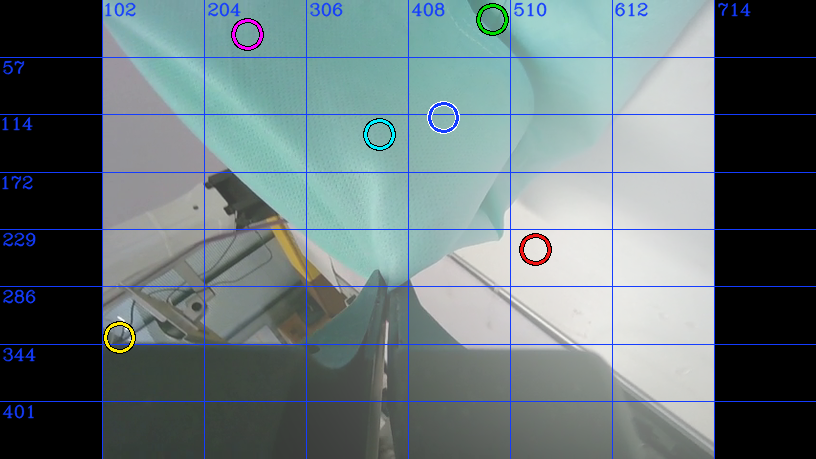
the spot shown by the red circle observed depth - 30.1 centimetres
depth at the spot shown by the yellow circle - 372.7 centimetres
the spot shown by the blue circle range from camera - 14.9 centimetres
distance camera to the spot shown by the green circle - 17.9 centimetres
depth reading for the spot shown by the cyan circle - 14.0 centimetres
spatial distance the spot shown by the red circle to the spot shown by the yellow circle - 467.1 centimetres
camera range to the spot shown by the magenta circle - 15.0 centimetres
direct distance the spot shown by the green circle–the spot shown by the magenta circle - 11.2 centimetres
